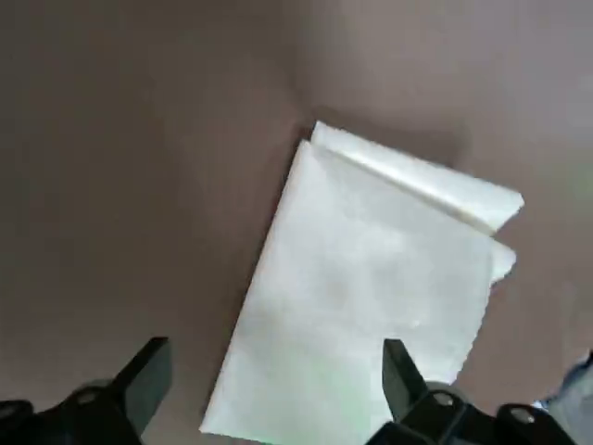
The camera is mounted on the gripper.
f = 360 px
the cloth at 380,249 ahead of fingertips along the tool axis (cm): 9.9
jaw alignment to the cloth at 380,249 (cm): 6.4 right, 2.3 up
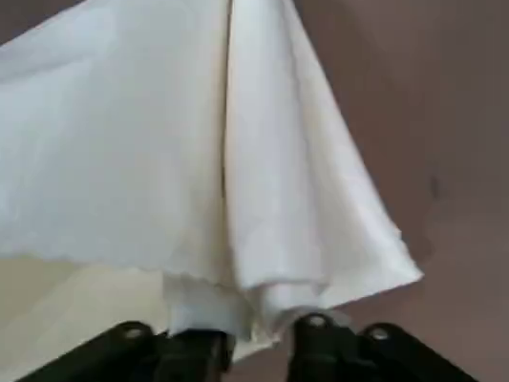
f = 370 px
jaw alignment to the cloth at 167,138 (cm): 3.6 left, 6.5 up
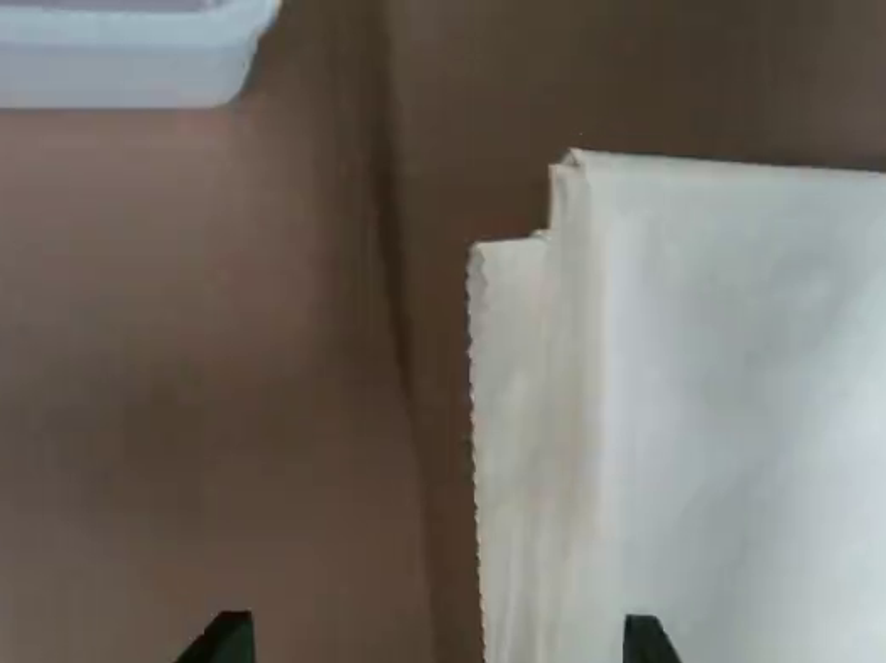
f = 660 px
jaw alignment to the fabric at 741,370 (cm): 10.1 right, 5.6 up
